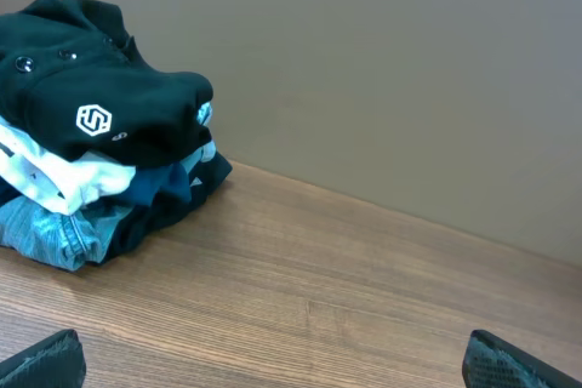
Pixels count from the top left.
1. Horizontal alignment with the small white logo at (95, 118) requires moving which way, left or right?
Left
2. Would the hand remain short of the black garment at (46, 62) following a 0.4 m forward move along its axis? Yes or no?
No
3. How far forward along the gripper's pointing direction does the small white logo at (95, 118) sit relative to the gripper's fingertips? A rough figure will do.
20 cm
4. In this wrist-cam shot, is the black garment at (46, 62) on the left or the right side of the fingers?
Left
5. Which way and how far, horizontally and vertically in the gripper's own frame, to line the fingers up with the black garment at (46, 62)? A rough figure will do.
16 cm to the left, then 4 cm up
